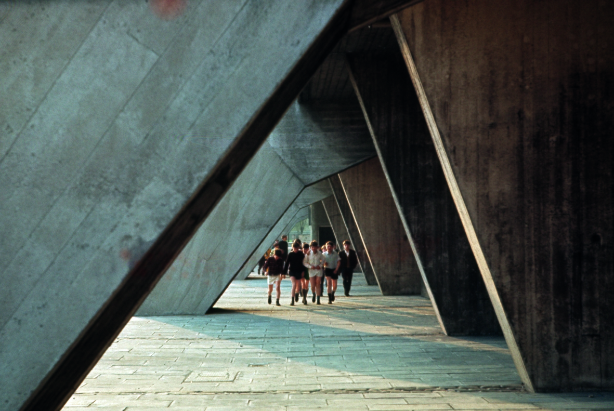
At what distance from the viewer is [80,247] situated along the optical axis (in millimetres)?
3291

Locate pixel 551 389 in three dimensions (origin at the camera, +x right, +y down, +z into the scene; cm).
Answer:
(246, 186, 573)

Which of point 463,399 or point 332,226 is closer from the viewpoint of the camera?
point 463,399

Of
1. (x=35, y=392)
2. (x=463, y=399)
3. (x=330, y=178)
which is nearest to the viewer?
(x=35, y=392)

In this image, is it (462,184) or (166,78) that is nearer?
(166,78)

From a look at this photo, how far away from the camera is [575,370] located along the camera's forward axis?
18.8 feet

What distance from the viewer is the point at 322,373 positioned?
668 cm

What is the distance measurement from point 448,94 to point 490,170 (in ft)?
3.01

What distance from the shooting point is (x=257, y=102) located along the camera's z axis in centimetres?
344

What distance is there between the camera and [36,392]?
322 centimetres

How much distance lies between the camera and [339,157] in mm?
13617

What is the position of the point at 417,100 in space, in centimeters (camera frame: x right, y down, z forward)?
(199, -189, 1027)

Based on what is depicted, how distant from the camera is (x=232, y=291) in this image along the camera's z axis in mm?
18891

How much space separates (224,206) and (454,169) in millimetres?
7264

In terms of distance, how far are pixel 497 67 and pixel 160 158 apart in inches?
159

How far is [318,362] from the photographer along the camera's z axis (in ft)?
23.9

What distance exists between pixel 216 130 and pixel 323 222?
34.7 metres

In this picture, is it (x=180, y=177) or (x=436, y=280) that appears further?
(x=436, y=280)

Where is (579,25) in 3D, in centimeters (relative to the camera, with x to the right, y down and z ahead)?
(278, -184, 582)

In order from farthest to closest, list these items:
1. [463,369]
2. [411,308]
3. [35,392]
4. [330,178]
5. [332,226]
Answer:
[332,226] > [330,178] > [411,308] > [463,369] > [35,392]

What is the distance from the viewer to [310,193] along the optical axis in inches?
1094

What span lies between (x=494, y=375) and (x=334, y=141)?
8.15 m

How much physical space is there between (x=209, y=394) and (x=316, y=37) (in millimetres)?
3923
